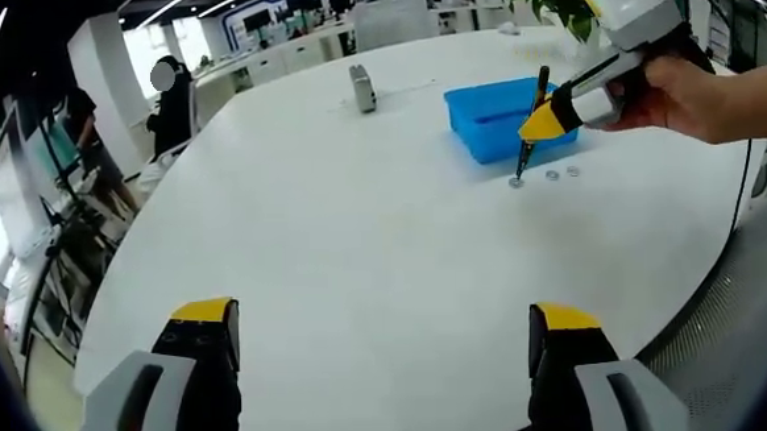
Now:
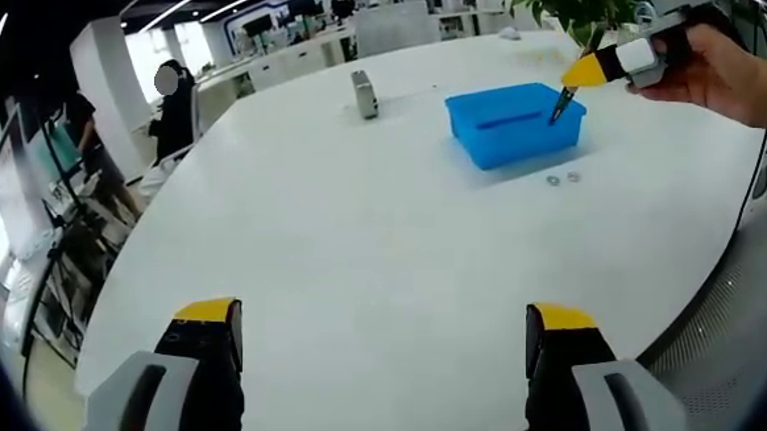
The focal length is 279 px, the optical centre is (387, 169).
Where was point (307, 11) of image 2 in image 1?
[306, 5]
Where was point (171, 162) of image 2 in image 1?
[169, 158]
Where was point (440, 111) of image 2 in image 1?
[439, 105]
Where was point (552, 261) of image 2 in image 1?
[552, 257]
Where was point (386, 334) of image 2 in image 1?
[385, 329]
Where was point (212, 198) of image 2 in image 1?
[210, 193]
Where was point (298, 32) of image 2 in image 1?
[296, 27]
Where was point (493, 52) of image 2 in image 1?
[492, 46]
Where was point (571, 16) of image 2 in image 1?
[571, 11]
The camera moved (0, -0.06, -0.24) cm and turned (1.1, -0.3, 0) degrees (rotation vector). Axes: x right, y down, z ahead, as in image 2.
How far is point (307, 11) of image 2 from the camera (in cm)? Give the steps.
In image 1: (306, 5)
Lens distortion: too large to triangulate
Depth ≈ 453.7 cm
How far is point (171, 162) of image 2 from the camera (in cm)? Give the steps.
In image 1: (169, 158)
Lens distortion: too large to triangulate
Depth ≈ 130.0 cm
